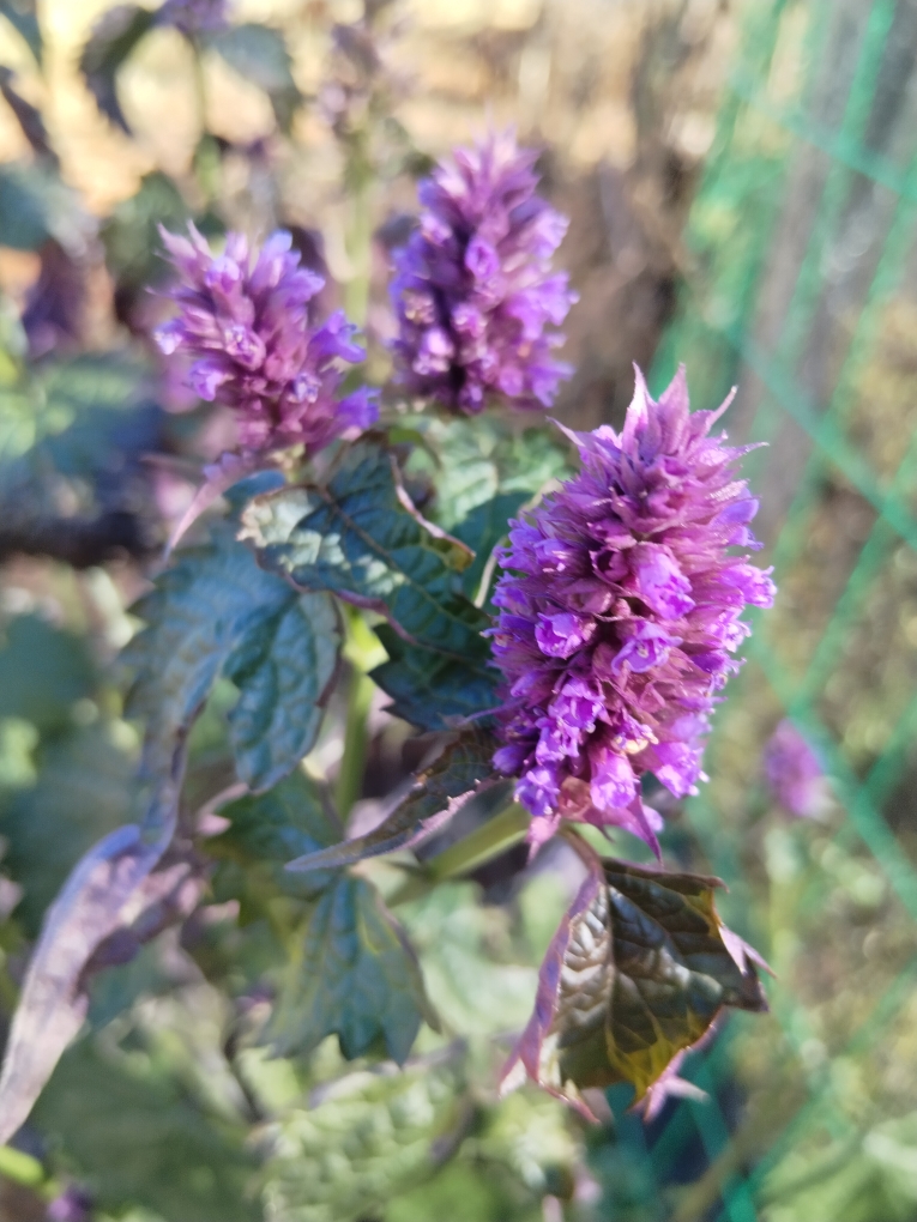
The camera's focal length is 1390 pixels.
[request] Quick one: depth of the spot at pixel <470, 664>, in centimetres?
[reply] Somewhere near 15.7 cm.
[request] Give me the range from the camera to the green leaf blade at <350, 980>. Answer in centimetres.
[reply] 16.8 cm or so.
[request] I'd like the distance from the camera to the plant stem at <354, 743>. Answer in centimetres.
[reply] It's roughly 19.4 cm from the lens.
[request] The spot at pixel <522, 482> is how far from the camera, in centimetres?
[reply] I'd estimate 16.7 cm.
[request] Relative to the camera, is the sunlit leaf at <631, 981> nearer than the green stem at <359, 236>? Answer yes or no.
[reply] Yes
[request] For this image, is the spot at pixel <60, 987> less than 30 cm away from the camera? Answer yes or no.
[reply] Yes
